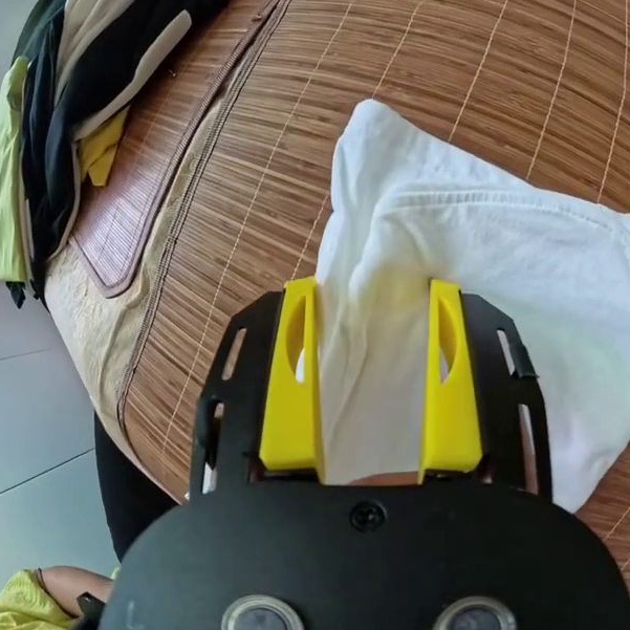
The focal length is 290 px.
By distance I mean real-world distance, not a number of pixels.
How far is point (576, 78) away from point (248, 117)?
0.289 m

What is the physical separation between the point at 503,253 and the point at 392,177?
8.4 centimetres

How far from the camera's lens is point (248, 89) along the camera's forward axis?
0.765 ft

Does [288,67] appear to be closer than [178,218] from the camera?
Yes

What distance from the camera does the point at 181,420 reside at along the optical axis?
11.20 inches

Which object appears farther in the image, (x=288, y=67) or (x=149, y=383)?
(x=149, y=383)

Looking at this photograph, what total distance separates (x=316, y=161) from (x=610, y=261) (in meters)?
0.225

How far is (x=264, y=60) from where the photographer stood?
0.731 feet

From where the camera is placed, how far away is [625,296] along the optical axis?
0.113m

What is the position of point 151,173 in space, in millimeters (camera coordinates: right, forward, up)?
(-197, 295, 156)

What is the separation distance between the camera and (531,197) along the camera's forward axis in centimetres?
12.9

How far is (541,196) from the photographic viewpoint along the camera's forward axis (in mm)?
127

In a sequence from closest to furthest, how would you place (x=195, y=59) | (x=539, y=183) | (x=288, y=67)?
(x=539, y=183) → (x=288, y=67) → (x=195, y=59)

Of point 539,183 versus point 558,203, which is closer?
point 558,203

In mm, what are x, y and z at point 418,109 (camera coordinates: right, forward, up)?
(72, 176, 154)

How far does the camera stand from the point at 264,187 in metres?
0.235

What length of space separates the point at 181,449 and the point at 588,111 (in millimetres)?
484

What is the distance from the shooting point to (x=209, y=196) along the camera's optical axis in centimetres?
26.0

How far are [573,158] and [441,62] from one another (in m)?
0.128

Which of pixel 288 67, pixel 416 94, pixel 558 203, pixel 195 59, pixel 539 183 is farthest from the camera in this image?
pixel 195 59

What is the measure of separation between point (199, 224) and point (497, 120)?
0.890 feet

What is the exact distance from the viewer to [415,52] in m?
0.167

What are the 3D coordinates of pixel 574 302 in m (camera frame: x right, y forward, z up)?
(0.162, 0.136, 0.005)
